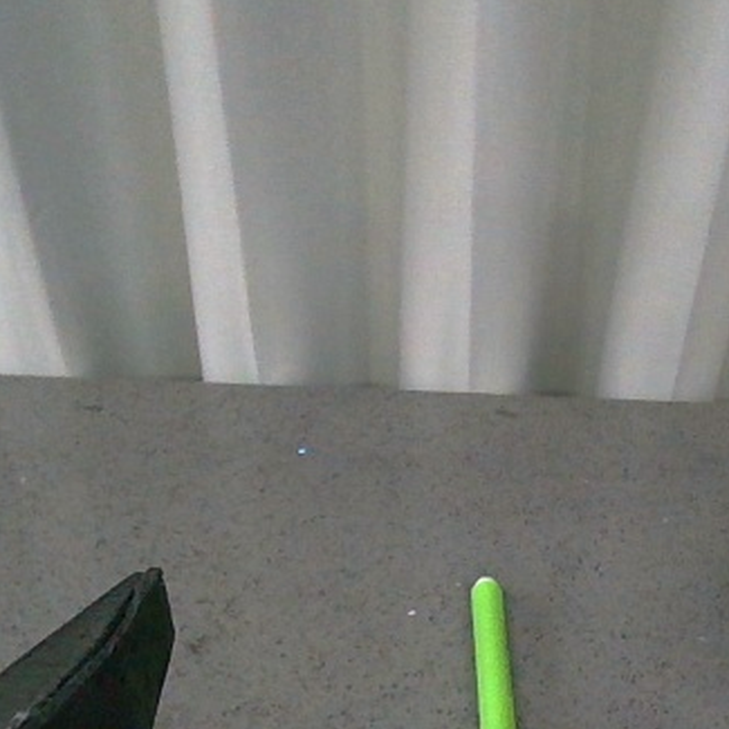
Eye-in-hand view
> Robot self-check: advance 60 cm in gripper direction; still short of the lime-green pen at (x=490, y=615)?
no
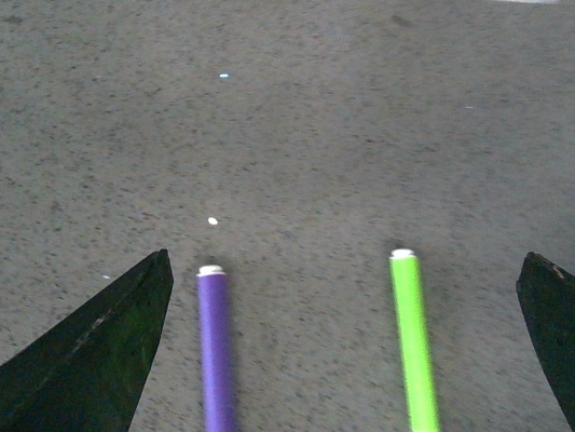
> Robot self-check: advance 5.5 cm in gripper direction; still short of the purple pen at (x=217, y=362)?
yes
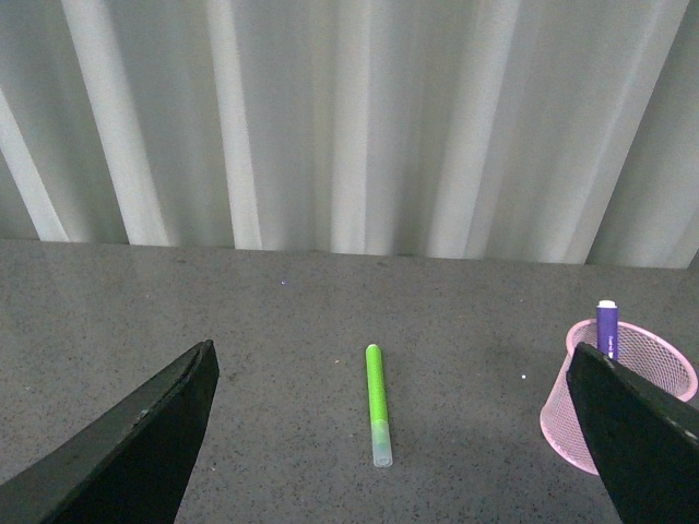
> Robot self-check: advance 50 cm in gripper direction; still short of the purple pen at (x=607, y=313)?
no
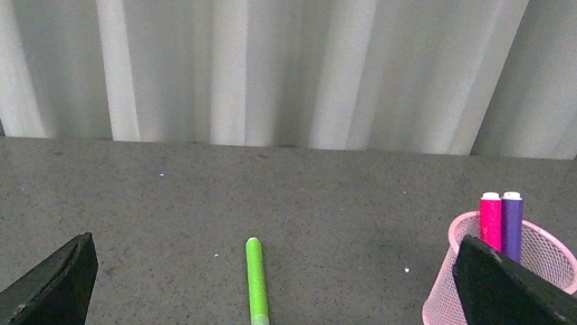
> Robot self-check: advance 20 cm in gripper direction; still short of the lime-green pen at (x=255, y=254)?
yes
